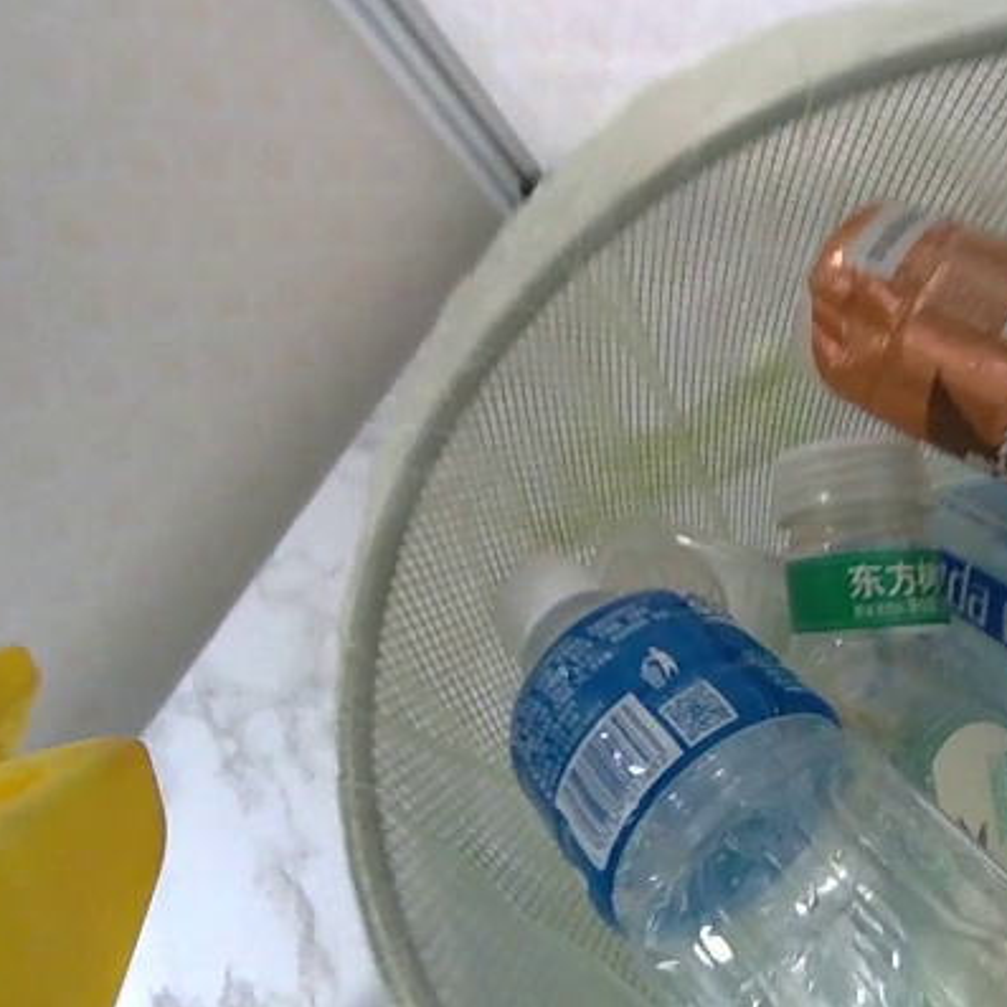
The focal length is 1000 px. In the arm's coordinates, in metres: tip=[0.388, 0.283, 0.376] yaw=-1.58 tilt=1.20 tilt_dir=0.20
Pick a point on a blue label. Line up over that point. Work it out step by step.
Blue label: pixel (658, 675)
Spot straight below the gripper: (882, 987)
Error right in the image ≈ -0.035 m
Error up in the image ≈ 0.059 m
Image right, in the arm's axes = (cos(yaw), sin(yaw)) = (cos(-1.58), sin(-1.58)) = (-0.009, -1.000)
Image up, in the arm's axes = (-sin(yaw), cos(yaw)) = (1.000, -0.009)
Move = error right * image right + error up * image up = -0.035 * (-0.009, -1.000) + 0.059 * (1.000, -0.009) = (0.059, 0.034) m
Goal = tip + move = (0.388, 0.283) + (0.059, 0.034) = (0.447, 0.317) m
Length of the move = sqrt(0.059^2 + 0.034^2) = 0.068 m
Lined up already (within 0.02 m)? 0.068 >= 0.02, so no
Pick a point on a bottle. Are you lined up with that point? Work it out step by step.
Bottle: pixel (777, 873)
Spot straight below the gripper: (882, 987)
Error right in the image ≈ -0.014 m
Error up in the image ≈ 0.018 m
Image right, in the arm's axes = (cos(yaw), sin(yaw)) = (cos(-1.58), sin(-1.58)) = (-0.009, -1.000)
Image up, in the arm's axes = (-sin(yaw), cos(yaw)) = (1.000, -0.009)
Move = error right * image right + error up * image up = -0.014 * (-0.009, -1.000) + 0.018 * (1.000, -0.009) = (0.018, 0.014) m
Goal = tip + move = (0.388, 0.283) + (0.018, 0.014) = (0.406, 0.297) m
Length of the move = sqrt(0.018^2 + 0.014^2) = 0.023 m
Lined up (within 0.02 m)? 0.023 >= 0.02, so no
